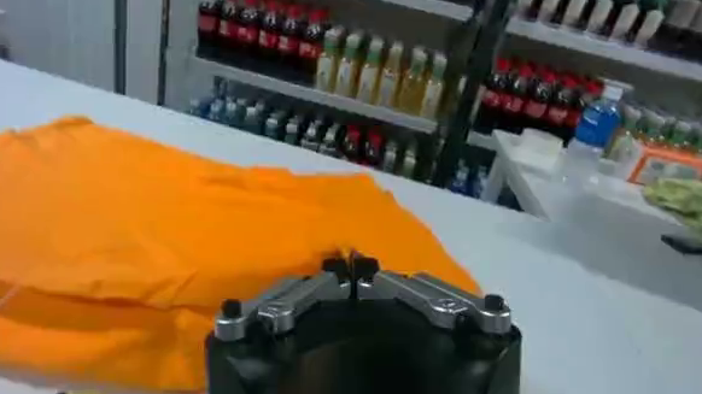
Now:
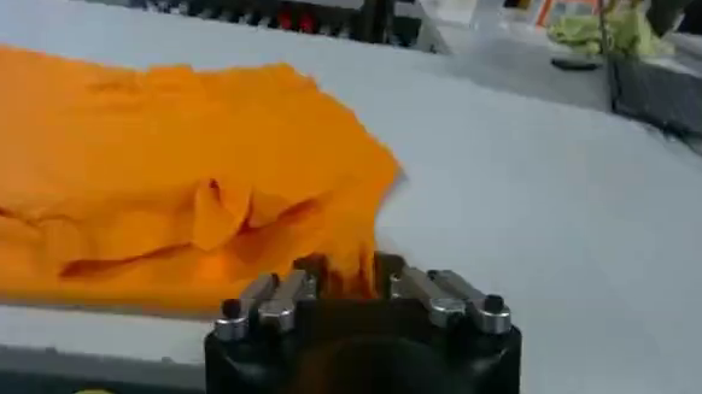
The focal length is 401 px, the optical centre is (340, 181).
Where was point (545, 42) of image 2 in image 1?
[644, 206]
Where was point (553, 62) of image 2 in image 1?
[664, 238]
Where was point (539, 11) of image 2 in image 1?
[633, 167]
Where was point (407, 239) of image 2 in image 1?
out of view
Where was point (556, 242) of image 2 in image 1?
out of view
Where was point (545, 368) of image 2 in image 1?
out of view
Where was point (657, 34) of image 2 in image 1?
out of view
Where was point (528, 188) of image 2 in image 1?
out of view
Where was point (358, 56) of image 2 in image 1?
[442, 208]
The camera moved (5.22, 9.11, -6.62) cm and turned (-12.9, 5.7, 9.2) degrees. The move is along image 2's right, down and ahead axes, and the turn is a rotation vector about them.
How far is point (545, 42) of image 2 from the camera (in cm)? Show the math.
Match in image 1: (644, 206)
Lens distortion: small
Corrected for the turn = (644, 206) rotated by (12.9, -5.7, -9.2) degrees = (585, 73)
Disparity in x = 585 - 545 = 40 px
Pixels from centre = 585 - 340 = 245 px
Depth = (focal length * move right - pixels from centre * move ahead) / disparity = (401 * 5.22 - 245 * (-6.62)) / 40 = (2093.22 - (-1621.9)) / 40 = 3715.12 / 40 = 92.9 cm
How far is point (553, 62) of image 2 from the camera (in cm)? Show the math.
Match in image 1: (664, 238)
Lens distortion: small
Corrected for the turn = (664, 238) rotated by (12.9, -5.7, -9.2) degrees = (602, 101)
Disparity in x = 602 - 553 = 49 px
Pixels from centre = 602 - 340 = 262 px
Depth = (focal length * move right - pixels from centre * move ahead) / disparity = (401 * 5.22 - 262 * (-6.62)) / 49 = (2093.22 - (-1734.44)) / 49 = 3827.66 / 49 = 78.1 cm
